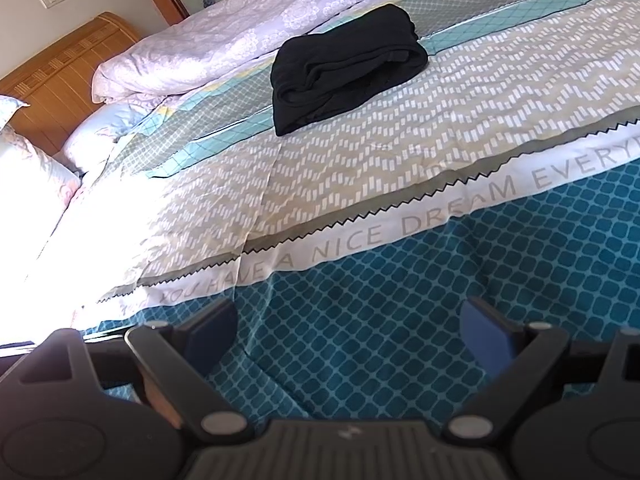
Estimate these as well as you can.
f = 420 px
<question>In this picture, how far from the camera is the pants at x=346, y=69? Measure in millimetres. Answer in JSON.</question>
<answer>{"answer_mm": 476}</answer>
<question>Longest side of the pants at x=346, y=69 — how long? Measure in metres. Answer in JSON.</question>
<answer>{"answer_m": 0.193}</answer>
